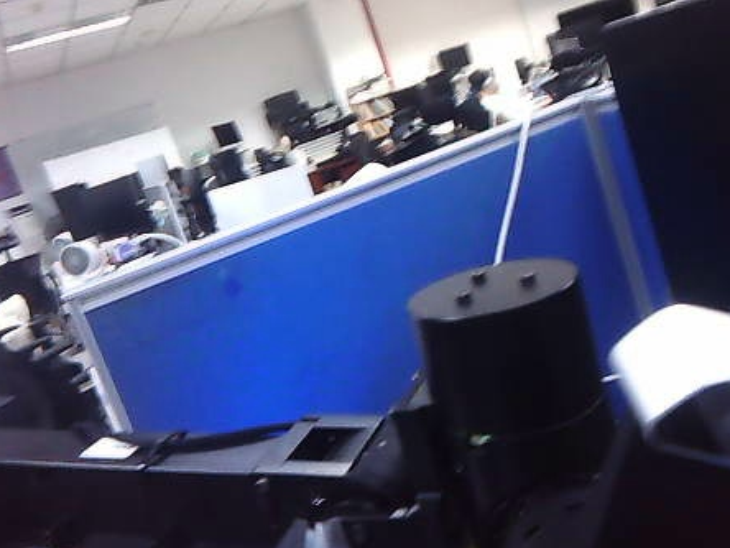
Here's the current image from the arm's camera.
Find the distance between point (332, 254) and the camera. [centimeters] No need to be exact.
75 centimeters
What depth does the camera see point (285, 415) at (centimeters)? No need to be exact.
74 centimeters
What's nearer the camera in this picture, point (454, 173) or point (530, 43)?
point (454, 173)
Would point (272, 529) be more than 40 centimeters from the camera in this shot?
no
